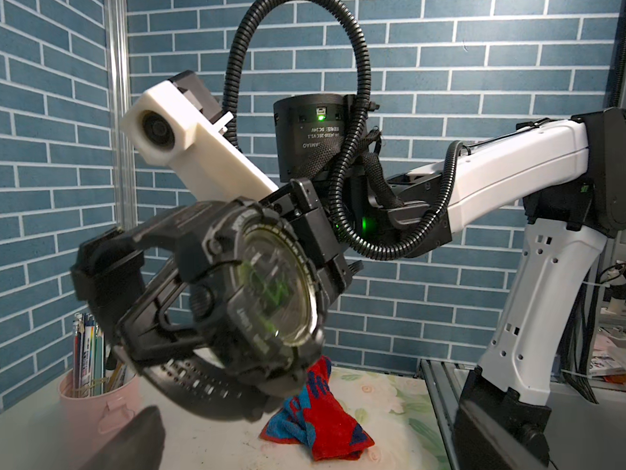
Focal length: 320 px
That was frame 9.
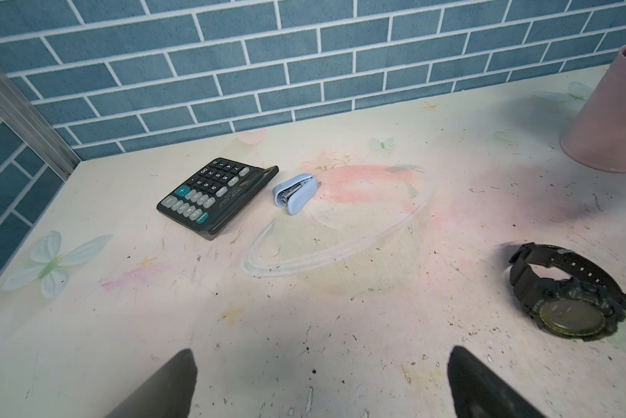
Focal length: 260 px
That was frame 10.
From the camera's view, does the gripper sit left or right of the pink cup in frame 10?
left
